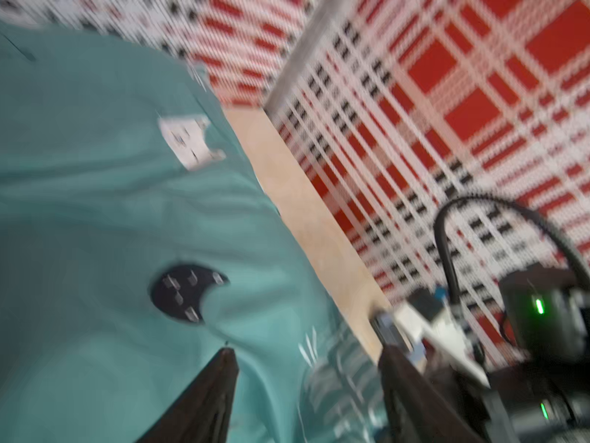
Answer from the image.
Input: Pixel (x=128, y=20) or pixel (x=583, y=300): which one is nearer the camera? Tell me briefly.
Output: That's pixel (x=583, y=300).
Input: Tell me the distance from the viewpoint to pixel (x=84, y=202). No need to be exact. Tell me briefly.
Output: Roughly 235mm from the viewpoint.
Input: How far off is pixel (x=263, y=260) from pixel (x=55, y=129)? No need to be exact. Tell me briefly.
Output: roughly 242mm
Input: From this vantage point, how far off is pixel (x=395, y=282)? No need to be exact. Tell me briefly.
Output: Roughly 624mm.
